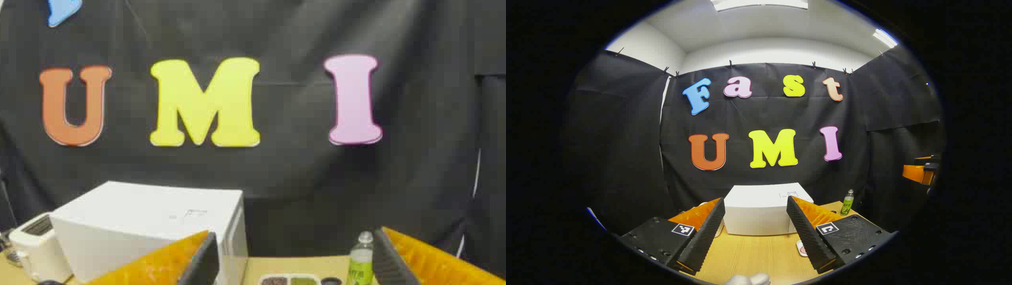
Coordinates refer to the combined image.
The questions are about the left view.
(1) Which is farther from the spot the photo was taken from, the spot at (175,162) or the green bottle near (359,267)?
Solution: the spot at (175,162)
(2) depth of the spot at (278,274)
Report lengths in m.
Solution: 0.712 m
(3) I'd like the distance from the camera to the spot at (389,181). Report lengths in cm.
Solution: 85.5 cm
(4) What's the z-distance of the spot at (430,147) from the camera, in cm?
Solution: 81.1 cm
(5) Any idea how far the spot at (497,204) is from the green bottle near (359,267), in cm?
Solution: 51.5 cm
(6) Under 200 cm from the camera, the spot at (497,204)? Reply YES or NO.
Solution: YES
